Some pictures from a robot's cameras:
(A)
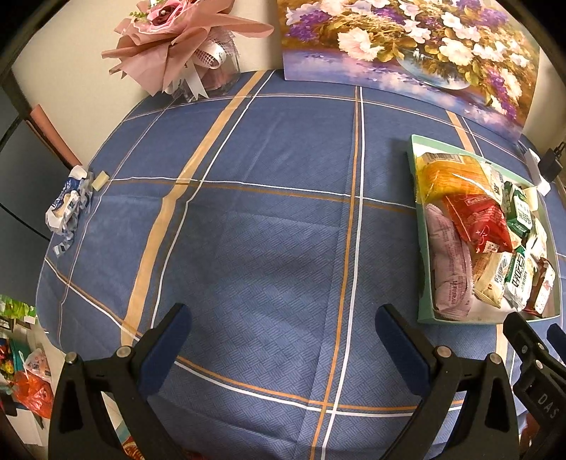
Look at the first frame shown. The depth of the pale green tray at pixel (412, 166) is 8.5in.
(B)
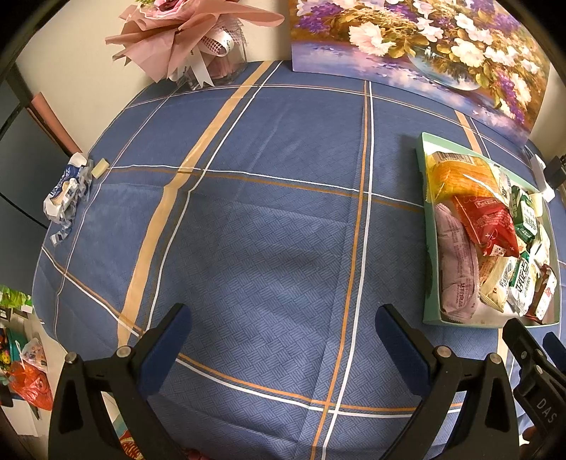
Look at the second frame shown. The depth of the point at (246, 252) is 8.1in.
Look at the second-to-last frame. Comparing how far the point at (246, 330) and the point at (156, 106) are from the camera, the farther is the point at (156, 106).
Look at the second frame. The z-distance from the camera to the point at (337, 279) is 7.3in.
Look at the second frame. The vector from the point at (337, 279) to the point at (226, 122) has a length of 10.8in.
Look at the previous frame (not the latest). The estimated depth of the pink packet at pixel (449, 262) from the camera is 5.7in.
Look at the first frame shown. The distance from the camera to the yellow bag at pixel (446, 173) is 6.5in.
